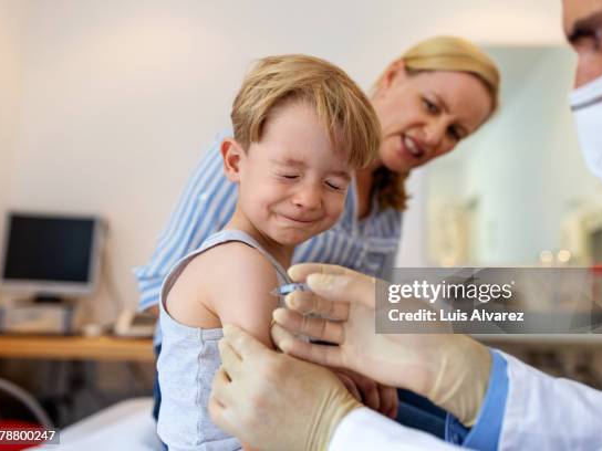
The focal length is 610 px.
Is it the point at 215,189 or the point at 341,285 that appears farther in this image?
the point at 215,189

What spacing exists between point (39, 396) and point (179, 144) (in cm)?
119

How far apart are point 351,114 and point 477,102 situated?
0.31 metres

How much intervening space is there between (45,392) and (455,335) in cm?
191

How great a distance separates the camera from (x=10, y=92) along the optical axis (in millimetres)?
1384

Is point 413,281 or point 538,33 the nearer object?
point 413,281

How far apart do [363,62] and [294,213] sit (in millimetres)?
548

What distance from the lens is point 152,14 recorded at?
829mm

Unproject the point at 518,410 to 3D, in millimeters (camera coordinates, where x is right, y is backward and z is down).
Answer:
(176, -487, 150)

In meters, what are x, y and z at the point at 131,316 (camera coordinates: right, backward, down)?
(-0.50, -1.79, 0.27)

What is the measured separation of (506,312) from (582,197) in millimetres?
1914

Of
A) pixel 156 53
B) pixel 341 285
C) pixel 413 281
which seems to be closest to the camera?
pixel 341 285

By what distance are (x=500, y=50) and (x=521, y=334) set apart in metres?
0.88

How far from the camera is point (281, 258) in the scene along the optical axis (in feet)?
1.93

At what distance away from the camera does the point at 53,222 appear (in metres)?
2.05

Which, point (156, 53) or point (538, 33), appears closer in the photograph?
point (538, 33)

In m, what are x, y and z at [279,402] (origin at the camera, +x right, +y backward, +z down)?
(-0.02, -0.49, 0.14)

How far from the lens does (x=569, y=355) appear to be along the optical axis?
7.48 ft

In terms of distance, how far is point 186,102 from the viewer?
1.28 meters

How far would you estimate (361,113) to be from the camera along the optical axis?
20.7 inches

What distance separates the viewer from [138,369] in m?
1.99

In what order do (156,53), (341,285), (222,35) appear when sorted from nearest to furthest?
1. (341,285)
2. (222,35)
3. (156,53)

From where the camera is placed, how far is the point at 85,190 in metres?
1.66
